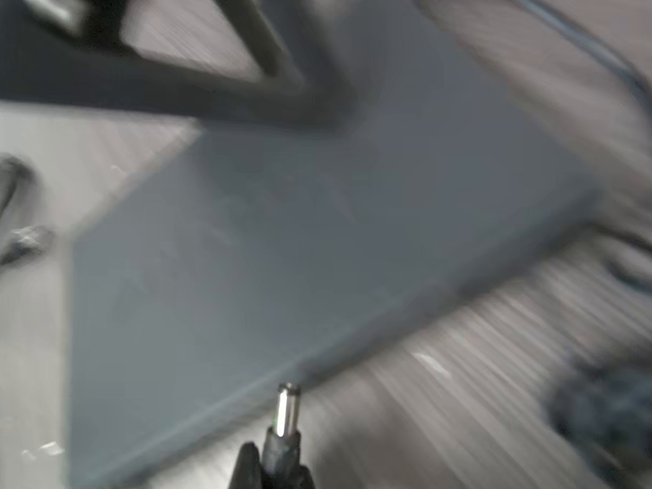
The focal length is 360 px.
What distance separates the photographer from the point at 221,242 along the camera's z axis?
119 mm

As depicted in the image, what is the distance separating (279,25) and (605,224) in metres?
0.092

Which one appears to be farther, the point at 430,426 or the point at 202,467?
the point at 202,467

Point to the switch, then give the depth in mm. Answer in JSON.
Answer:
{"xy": [302, 257], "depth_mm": 98}

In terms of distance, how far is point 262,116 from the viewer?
9.9cm

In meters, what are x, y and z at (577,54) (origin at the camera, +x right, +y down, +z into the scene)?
(0.073, -0.051, 0.118)

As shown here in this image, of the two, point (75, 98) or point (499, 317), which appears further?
point (499, 317)

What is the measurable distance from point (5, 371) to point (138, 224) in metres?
0.127

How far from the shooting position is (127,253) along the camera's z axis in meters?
0.139

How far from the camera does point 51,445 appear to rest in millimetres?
143

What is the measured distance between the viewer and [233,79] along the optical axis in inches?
3.61

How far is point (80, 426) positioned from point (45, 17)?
111 millimetres

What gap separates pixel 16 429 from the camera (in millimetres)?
157

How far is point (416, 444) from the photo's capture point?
9.1 cm

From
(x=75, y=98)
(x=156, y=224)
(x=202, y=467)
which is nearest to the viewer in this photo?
(x=75, y=98)

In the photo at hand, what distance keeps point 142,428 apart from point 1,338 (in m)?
0.161

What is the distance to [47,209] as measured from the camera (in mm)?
226

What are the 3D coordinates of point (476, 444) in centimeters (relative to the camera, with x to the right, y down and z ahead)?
(3.6, 4.5, 8.7)

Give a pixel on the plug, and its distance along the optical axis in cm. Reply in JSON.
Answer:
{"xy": [285, 409], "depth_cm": 7.6}
